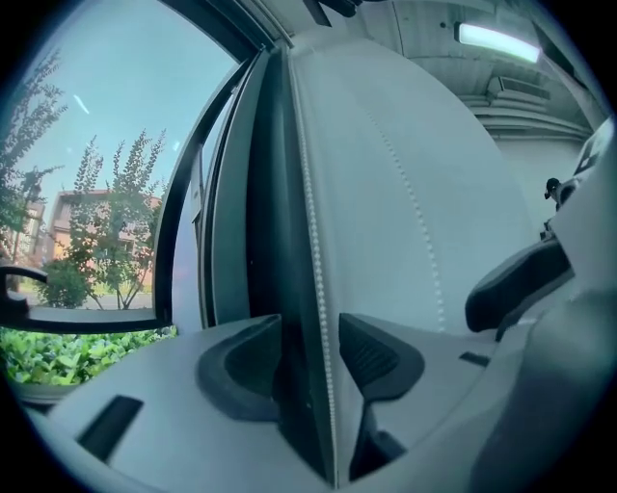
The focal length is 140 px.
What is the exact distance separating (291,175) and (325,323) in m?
0.156

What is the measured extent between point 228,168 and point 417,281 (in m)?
0.193

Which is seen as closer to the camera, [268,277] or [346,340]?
[346,340]

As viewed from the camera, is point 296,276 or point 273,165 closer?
point 296,276

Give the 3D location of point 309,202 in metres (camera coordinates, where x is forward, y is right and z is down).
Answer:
(0.158, 0.001, -0.048)

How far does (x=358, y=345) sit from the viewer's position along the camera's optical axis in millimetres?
67

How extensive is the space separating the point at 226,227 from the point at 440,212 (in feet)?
0.594

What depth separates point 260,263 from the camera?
12.7cm

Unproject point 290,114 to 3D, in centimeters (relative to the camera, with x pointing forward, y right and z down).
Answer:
(17.9, -2.8, -20.5)

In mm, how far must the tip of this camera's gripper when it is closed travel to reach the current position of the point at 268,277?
51

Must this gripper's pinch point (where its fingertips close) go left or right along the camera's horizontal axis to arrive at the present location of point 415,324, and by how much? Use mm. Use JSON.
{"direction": "right", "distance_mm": 84}

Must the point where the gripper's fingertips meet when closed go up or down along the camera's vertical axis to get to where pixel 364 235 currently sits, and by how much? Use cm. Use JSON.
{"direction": "up", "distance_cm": 6.3}

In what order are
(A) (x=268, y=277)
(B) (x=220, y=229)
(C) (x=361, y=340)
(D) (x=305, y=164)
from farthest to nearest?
(D) (x=305, y=164)
(A) (x=268, y=277)
(B) (x=220, y=229)
(C) (x=361, y=340)

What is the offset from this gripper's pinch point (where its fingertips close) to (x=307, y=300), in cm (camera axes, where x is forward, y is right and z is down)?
(0.8, -1.0, -0.7)

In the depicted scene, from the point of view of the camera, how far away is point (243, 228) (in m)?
0.121

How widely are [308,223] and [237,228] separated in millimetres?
71

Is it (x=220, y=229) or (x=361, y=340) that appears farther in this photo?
(x=220, y=229)

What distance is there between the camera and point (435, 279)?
98mm

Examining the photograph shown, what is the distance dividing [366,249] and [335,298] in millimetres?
55

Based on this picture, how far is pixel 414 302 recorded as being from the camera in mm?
103

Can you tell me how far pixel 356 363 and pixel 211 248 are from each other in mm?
120

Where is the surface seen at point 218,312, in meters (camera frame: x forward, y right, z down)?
(0.085, -0.062, 0.046)

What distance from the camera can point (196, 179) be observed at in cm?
18.3

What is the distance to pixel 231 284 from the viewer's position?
100 mm

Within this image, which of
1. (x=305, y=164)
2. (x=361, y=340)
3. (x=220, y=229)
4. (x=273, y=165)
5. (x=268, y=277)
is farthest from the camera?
(x=305, y=164)

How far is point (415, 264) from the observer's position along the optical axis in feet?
0.353

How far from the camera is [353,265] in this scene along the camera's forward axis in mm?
131
